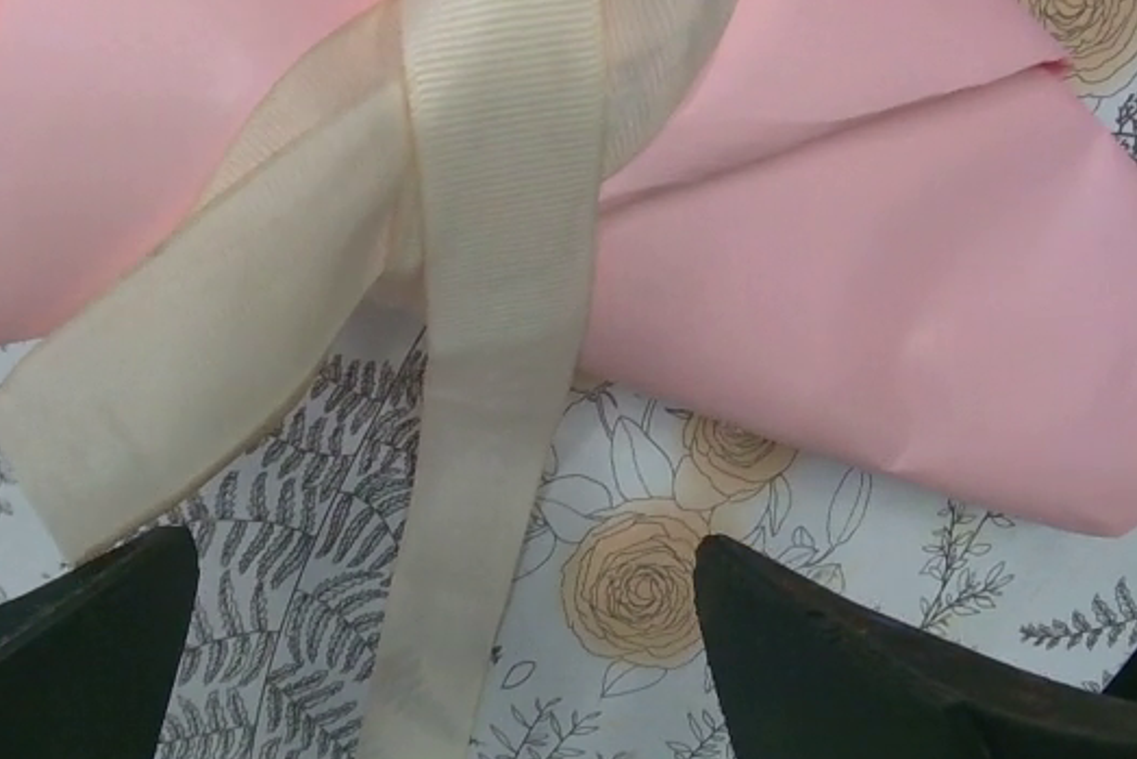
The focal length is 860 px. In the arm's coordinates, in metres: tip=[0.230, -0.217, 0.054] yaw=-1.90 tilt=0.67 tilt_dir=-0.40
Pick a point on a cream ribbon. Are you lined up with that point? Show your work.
Cream ribbon: pixel (451, 133)
Spot straight below the gripper: (435, 495)
Gap right in the image ≈ 0.000 m
Gap up in the image ≈ 0.065 m
Image right, in the arm's axes = (cos(yaw), sin(yaw)) = (cos(-1.90), sin(-1.90)) = (-0.323, -0.946)
Image up, in the arm's axes = (-sin(yaw), cos(yaw)) = (0.946, -0.323)
Move = gap right * image right + gap up * image up = 0.000 * (-0.323, -0.946) + 0.065 * (0.946, -0.323) = (0.061, -0.021) m
New position = tip + move = (0.230, -0.217) + (0.061, -0.021) = (0.291, -0.238) m
Distance to move = sqrt(0.061^2 + (-0.021)^2) = 0.065 m
Lined up (within 0.02 m)? 0.065 >= 0.02, so no
